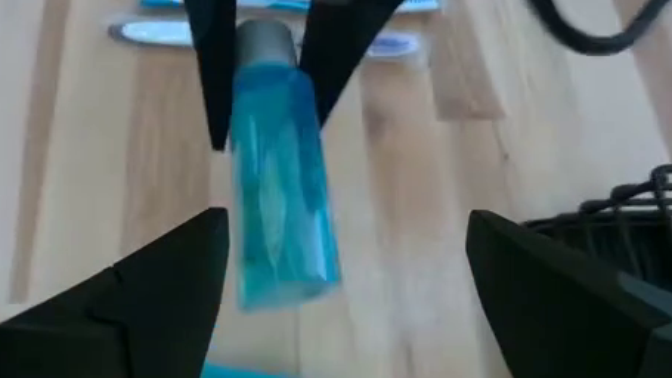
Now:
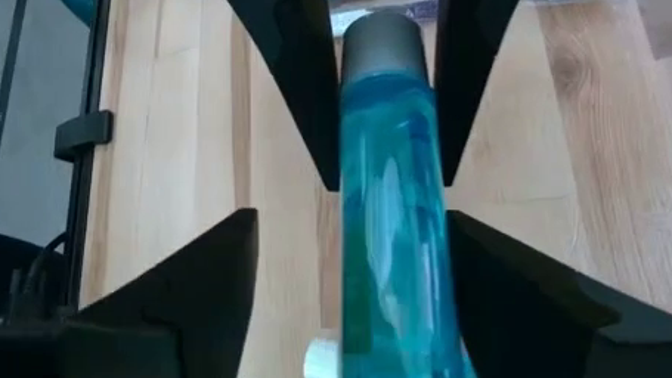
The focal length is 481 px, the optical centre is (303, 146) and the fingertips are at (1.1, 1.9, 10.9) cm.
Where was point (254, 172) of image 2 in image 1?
[50, 174]
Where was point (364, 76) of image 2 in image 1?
[259, 64]
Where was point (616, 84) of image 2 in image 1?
[409, 136]
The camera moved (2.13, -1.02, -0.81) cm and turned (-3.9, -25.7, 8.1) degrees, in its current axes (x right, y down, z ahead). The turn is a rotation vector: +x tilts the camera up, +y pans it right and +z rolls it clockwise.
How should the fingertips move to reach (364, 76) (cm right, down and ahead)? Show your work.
Same point in image 1: (259, 64)
Lens distortion: small
With the camera's turn undone = (259, 64) rotated by (3.9, 25.7, -8.1) degrees = (468, 15)
Disparity in x = 468 − 364 = 104 px
Pixels from centre = 468 − 303 = 165 px
Depth = (focal length × move right − pixels from centre × move ahead) / disparity = (481 × 2.13 − 165 × (-0.81)) / 104 = (1024.53 − (-133.65)) / 104 = 1158.18 / 104 = 11.1 cm
Right of the camera = (x − centre x) × depth / focal length = (364 − 303) × 11.1 / 481 = 1.4 cm
Down from the camera = (y − centre y) × depth / focal length = (76 − 146) × 11.1 / 481 = -1.6 cm
Offset = (right, down, depth) − fingertips = (1.4, -1.6, 11.1) − (1.1, 1.9, 10.9) = (0.3, -3.5, 0.2) cm
Between the fingers? no
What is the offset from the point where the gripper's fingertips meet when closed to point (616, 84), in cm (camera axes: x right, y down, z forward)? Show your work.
Same point in image 1: (409, 136)
Lens distortion: small
With the camera's turn undone = (409, 136) rotated by (3.9, 25.7, -8.1) degrees = (675, 60)
Disparity in x = 675 − 616 = 59 px
Pixels from centre = 675 − 303 = 372 px
Depth = (focal length × move right − pixels from centre × move ahead) / disparity = (481 × 2.13 − 372 × (-0.81)) / 59 = (1024.53 − (-301.32)) / 59 = 1325.85 / 59 = 22.5 cm
Right of the camera = (x − centre x) × depth / focal length = (616 − 303) × 22.5 / 481 = 14.6 cm
Down from the camera = (y − centre y) × depth / focal length = (84 − 146) × 22.5 / 481 = -2.9 cm
Offset = (right, down, depth) − fingertips = (14.6, -2.9, 22.5) − (1.1, 1.9, 10.9) = (13.5, -4.8, 11.6) cm
Between the fingers? no
